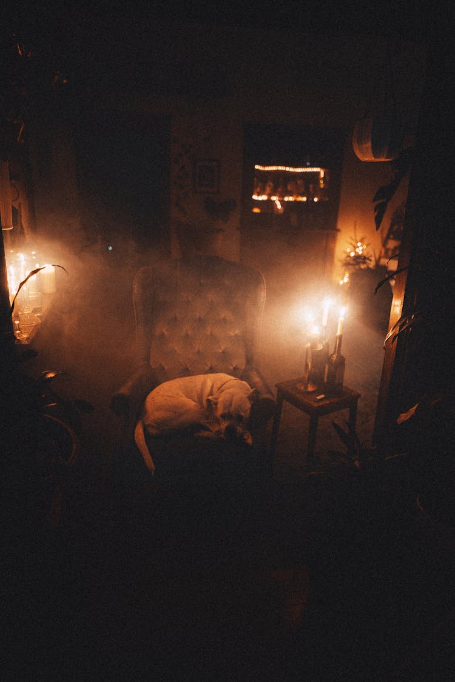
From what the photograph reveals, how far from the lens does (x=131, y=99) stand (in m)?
4.00

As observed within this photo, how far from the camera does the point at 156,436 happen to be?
2.15 meters

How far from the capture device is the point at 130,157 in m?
4.11

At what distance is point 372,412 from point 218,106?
9.86 feet

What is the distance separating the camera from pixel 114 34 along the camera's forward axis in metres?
3.91

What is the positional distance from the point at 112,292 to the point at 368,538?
10.6 feet

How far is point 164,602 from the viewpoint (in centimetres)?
187

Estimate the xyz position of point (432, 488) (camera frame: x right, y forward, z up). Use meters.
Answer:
(0.63, 1.42, -0.45)

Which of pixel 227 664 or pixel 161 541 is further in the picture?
pixel 161 541

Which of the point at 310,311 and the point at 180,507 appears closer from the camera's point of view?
the point at 180,507

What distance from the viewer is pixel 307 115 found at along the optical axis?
4441mm

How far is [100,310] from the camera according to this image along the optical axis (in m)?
4.07

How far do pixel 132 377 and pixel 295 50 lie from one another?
3.57 meters

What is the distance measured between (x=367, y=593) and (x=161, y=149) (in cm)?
388

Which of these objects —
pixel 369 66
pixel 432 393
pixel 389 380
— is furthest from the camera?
pixel 369 66

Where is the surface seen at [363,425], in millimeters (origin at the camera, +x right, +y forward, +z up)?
(994, 3385, -616)

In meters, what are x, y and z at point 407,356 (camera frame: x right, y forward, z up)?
(0.66, 1.69, -0.06)

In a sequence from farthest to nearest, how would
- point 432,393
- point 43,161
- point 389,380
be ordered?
point 43,161
point 389,380
point 432,393

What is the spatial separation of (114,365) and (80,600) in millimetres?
2179

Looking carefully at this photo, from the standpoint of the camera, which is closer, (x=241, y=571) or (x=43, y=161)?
(x=241, y=571)

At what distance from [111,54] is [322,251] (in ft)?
8.66

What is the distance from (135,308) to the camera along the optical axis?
106 inches

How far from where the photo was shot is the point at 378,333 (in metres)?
4.49
